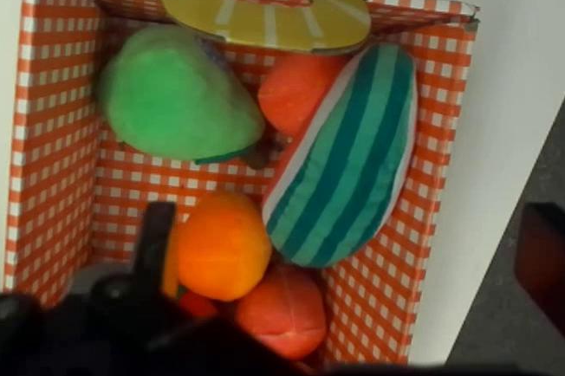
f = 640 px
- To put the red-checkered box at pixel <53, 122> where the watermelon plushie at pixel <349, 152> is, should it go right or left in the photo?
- right
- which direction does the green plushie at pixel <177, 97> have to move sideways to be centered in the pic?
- right
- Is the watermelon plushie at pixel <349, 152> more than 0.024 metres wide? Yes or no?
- yes
